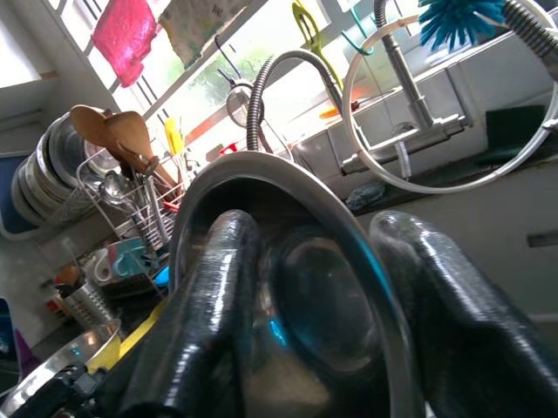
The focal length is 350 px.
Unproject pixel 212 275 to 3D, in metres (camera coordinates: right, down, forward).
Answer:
(-0.013, 0.013, 0.065)

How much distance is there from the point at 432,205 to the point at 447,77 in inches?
6.59

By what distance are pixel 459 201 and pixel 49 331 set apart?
3.436 feet

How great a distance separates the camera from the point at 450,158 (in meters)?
0.48

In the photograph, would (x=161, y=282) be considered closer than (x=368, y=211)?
No

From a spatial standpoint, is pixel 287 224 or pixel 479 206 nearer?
pixel 287 224

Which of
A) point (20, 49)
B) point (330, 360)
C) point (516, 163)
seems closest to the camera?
point (330, 360)

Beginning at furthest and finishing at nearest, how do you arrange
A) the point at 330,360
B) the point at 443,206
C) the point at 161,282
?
the point at 161,282 → the point at 443,206 → the point at 330,360

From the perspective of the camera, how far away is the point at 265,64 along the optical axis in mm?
448

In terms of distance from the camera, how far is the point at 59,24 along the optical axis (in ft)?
3.03

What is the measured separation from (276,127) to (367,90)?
18.7 cm

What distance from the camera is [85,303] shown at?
77.3cm

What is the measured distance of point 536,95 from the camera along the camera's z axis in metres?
0.40

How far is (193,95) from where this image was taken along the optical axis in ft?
2.43

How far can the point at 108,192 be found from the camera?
0.68 meters

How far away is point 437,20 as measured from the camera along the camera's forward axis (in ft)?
0.88

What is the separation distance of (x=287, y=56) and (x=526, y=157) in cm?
31.5

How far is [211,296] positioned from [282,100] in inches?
25.08

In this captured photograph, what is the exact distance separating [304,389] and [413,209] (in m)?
0.42

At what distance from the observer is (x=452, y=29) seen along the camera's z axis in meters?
0.27

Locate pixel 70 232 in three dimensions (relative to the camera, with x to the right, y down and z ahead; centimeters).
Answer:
(-65.5, 8.9, 107.9)

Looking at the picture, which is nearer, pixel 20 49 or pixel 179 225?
pixel 179 225

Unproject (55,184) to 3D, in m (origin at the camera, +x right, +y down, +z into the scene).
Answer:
(-0.512, -0.045, 0.786)
